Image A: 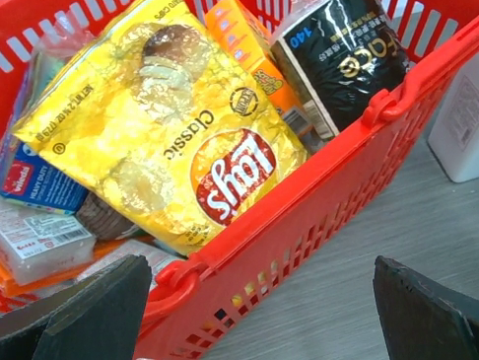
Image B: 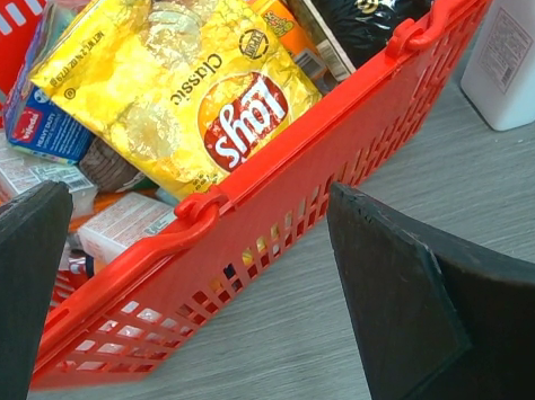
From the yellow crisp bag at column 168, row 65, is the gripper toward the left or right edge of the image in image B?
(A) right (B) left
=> A
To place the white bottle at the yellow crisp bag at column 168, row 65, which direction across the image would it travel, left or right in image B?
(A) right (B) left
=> B
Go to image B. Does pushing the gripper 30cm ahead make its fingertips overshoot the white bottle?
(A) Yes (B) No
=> A
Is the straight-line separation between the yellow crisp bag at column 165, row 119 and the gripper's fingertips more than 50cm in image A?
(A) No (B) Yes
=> A
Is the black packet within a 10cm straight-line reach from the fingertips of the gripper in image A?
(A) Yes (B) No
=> B
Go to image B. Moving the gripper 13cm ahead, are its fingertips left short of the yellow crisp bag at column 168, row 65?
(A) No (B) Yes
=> B
